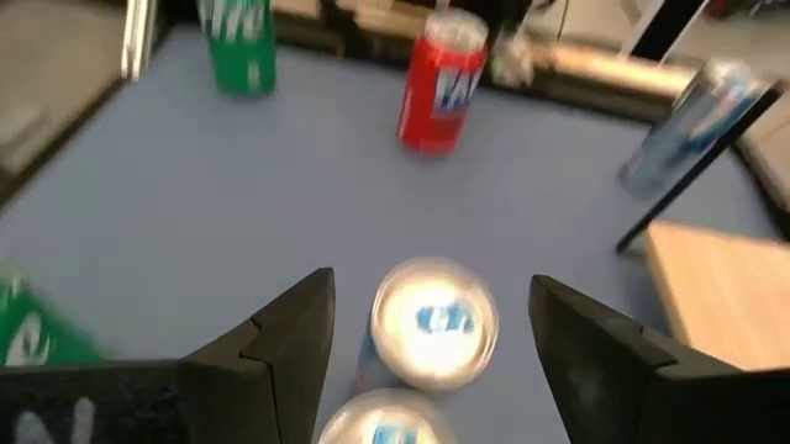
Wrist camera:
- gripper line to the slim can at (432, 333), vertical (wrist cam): 3.9 centimetres down
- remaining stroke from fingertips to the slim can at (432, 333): 3.6 centimetres
